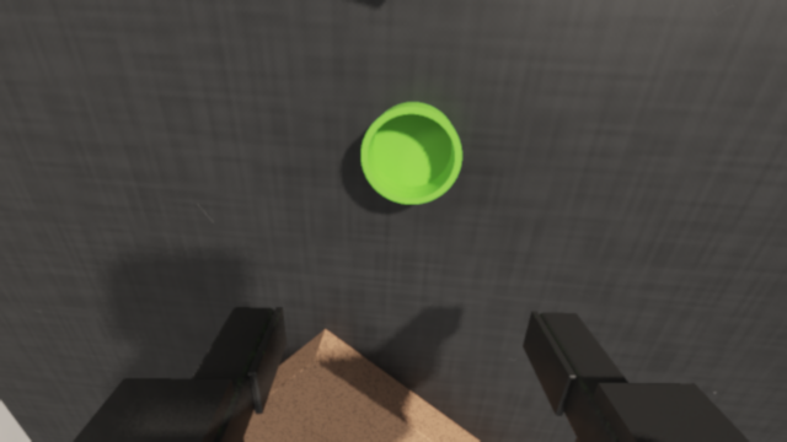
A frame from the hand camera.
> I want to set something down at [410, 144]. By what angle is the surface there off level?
~0°
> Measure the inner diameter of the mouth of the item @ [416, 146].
~3.0 centimetres
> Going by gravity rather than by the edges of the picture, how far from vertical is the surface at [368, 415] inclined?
~90°
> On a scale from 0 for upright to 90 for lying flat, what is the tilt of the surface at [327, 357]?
~0°
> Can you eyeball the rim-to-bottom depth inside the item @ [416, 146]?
~1.0 centimetres
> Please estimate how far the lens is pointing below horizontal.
~62°
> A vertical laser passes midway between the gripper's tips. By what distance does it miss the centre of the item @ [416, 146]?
~4.7 centimetres
